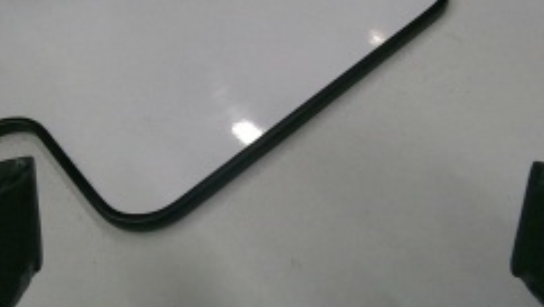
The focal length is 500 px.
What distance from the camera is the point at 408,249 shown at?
141 millimetres

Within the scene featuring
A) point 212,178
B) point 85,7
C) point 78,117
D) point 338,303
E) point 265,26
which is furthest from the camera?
point 85,7

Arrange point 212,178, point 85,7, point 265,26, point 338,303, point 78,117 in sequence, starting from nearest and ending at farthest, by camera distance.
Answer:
point 338,303 < point 212,178 < point 78,117 < point 265,26 < point 85,7

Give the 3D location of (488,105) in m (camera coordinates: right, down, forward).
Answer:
(0.070, -0.016, 0.168)

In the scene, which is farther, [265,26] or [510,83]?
[265,26]

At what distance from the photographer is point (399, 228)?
0.475 ft

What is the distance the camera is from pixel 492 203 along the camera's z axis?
14.7cm

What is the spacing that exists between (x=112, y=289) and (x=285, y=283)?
0.164ft

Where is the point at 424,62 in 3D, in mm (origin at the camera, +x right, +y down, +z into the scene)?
(54, -33, 182)

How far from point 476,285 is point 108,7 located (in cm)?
18.4

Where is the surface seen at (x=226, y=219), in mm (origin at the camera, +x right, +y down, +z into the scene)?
(-14, 20, 151)

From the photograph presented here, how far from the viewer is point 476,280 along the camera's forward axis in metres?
0.13

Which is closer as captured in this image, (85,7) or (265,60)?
(265,60)

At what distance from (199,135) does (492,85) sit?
0.329 feet

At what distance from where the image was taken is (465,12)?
196 mm

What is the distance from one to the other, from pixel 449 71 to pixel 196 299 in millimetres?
115

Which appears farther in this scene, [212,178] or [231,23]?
[231,23]

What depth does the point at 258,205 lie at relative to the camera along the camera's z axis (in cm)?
15.3

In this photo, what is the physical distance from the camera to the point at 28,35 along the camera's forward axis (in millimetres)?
213

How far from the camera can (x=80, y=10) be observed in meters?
0.22

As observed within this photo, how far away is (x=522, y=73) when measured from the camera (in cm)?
17.5

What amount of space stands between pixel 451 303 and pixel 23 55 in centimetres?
18.8

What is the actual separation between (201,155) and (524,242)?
0.329 feet
